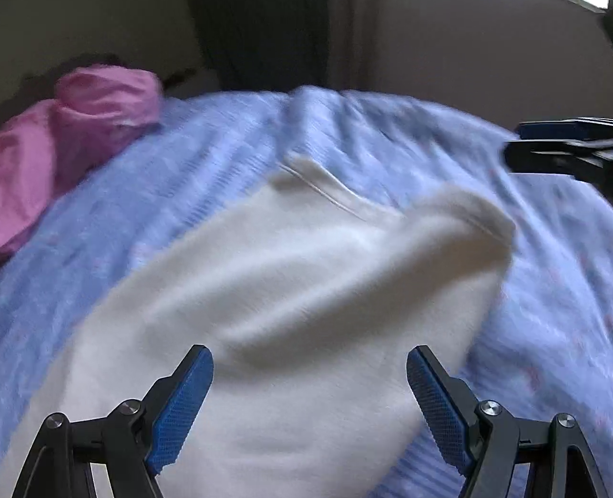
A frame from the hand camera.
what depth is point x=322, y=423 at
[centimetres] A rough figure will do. 15 centimetres.
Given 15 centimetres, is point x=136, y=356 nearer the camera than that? No.
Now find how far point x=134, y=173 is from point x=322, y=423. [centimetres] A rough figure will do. 40 centimetres.
